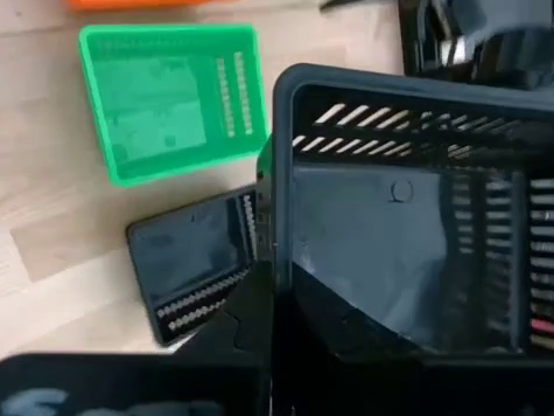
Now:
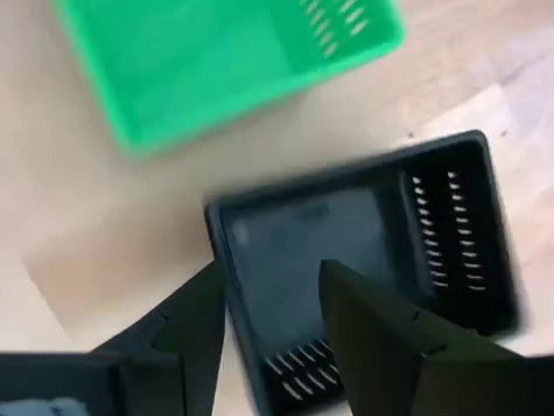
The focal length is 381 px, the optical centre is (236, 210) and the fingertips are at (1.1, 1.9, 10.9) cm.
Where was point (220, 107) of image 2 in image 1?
[170, 172]
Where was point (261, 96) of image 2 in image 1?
[192, 168]
